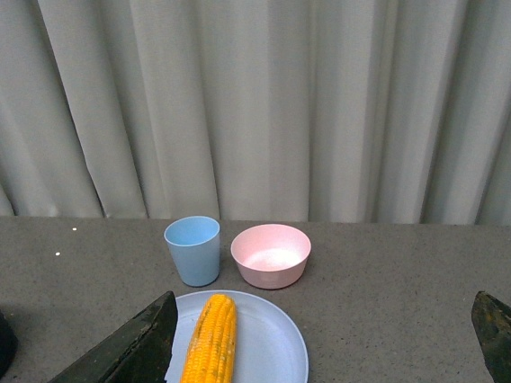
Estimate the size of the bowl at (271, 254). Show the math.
True size ≈ 11.2 cm
Edge pixels: (233, 257), (308, 257)
Size in pixels = 308 - 233 = 75 px
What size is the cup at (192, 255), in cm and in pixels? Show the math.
True size ≈ 10.3 cm
Edge pixels: (192, 216), (192, 286)
Size in pixels = 286 - 216 = 70 px
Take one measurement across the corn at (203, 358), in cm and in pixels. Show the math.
True size ≈ 5.0 cm
Edge pixels: (186, 356), (234, 364)
Size in pixels = sqrt((234 - 186)^2 + (364 - 356)^2) = 49 px
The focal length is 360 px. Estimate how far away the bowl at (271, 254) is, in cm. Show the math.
Depth = focal length * true size / size in pixels = 360 * 11.2 / 75 = 53.8 cm
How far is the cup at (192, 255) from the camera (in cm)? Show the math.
Depth = focal length * true size / size in pixels = 360 * 10.3 / 70 = 53.0 cm
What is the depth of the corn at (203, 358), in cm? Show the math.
Depth = focal length * true size / size in pixels = 360 * 5.0 / 49 = 36.7 cm
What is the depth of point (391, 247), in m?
0.612
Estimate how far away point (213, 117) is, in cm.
60.3
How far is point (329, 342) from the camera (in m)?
0.437
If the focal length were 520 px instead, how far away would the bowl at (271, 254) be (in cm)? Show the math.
Depth = focal length * true size / size in pixels = 520 * 11.2 / 75 = 77.7 cm
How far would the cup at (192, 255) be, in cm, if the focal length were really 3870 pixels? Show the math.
Depth = focal length * true size / size in pixels = 3870 * 10.3 / 70 = 569.4 cm
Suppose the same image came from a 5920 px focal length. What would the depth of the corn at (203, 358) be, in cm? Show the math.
Depth = focal length * true size / size in pixels = 5920 * 5.0 / 49 = 604.1 cm
